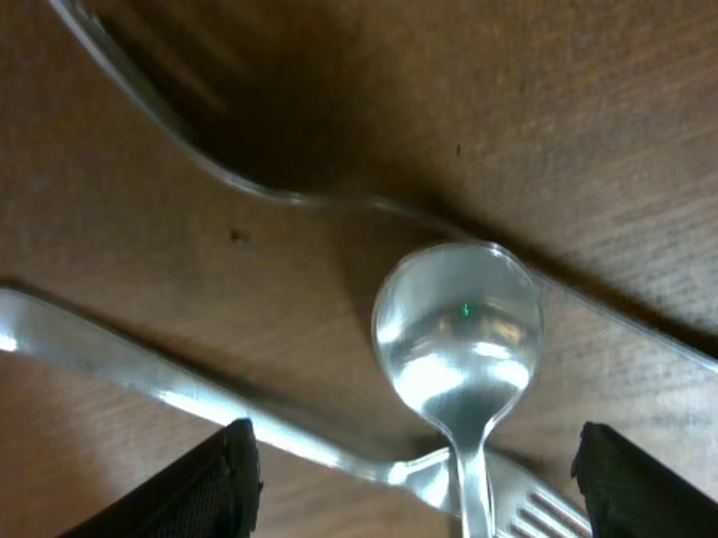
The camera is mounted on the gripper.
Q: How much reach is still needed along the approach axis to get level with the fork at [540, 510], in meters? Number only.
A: 0.033
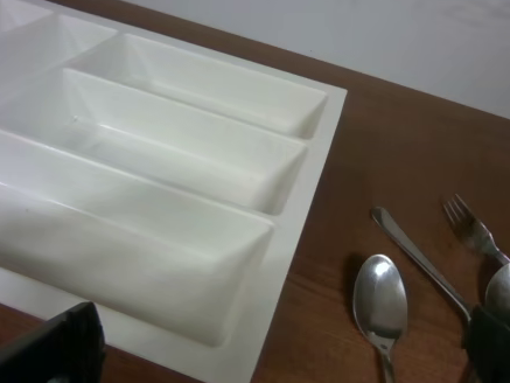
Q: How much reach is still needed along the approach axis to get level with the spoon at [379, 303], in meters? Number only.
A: 0.129
